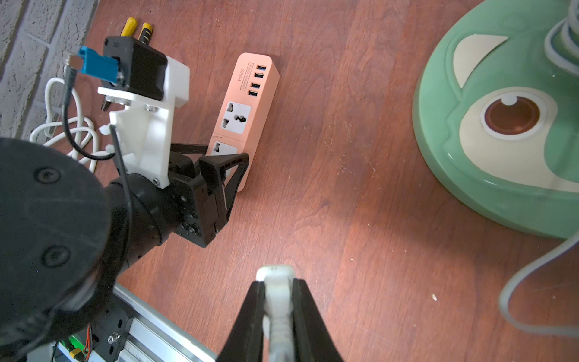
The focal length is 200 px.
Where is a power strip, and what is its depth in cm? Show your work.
Pixel: (254, 80)
Edge pixels: (220, 112), (263, 126)
Apparent span = √((263 - 220)² + (126 - 112)²) = 45 px
True span ≈ 5.5 cm
Depth = focal length × true span / apparent span = 200 × 5.5 / 45 = 24.4 cm
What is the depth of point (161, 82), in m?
0.153
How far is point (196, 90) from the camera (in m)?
0.314
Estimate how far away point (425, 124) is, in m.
0.194
